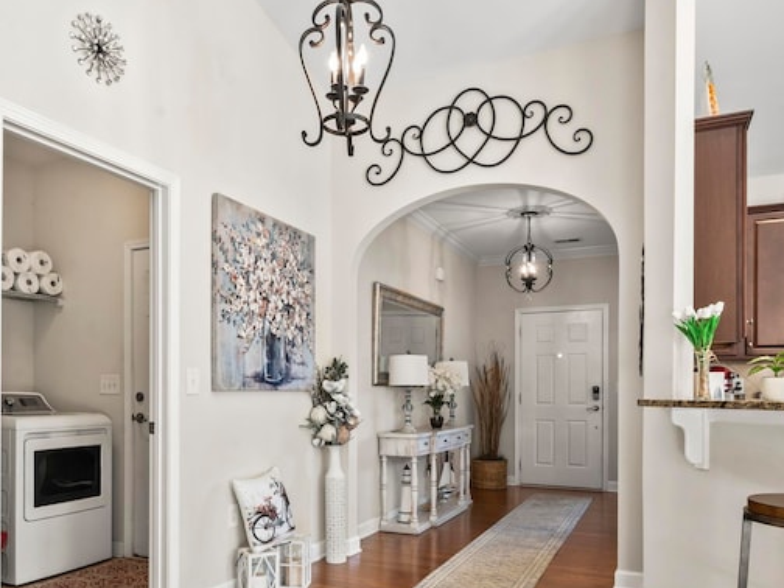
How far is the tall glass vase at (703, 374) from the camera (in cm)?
302.1
